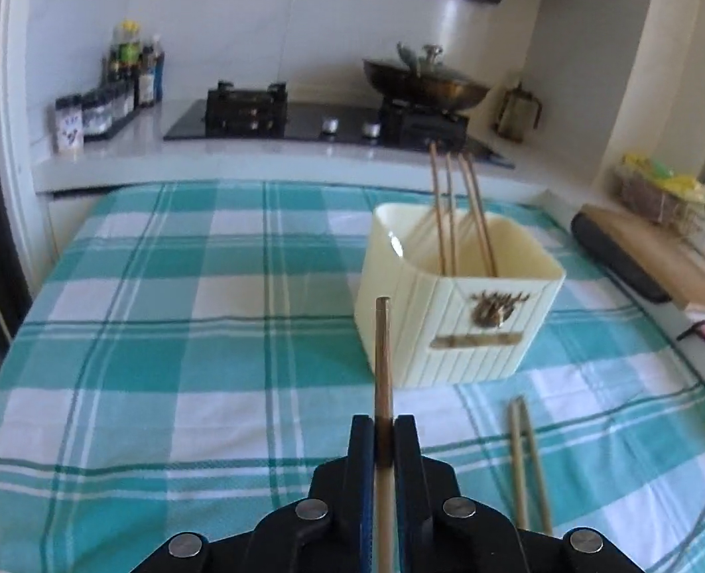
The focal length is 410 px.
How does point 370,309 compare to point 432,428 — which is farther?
point 370,309

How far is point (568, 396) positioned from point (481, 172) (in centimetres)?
53.3

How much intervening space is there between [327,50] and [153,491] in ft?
3.836

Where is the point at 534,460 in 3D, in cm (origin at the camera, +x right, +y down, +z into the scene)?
(15.5, 14.8, 30.4)

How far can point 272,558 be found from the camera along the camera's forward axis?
0.058m

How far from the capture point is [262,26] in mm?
978

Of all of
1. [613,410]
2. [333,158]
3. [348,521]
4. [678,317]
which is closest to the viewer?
[348,521]

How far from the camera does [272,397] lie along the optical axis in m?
0.331

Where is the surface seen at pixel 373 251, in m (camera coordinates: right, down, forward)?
(0.019, -0.032, 0.363)

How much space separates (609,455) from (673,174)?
0.784m

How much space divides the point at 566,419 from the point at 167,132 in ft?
2.641

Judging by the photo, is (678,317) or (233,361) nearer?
(233,361)

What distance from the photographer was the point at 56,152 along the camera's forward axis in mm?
604

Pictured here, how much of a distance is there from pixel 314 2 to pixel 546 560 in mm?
1263

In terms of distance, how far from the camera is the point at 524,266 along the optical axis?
38.6cm

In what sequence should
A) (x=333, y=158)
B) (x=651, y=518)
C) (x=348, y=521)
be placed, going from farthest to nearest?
(x=333, y=158) > (x=651, y=518) > (x=348, y=521)

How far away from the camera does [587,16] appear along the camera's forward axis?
2.716 feet

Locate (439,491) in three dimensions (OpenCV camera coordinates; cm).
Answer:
(1.8, 4.3, 7.7)

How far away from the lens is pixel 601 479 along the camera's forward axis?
0.957 ft

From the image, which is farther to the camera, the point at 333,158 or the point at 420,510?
the point at 333,158

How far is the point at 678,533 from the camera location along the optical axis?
9.34 inches

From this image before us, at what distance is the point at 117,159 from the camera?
0.599 metres

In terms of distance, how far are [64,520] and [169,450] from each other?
0.104 meters
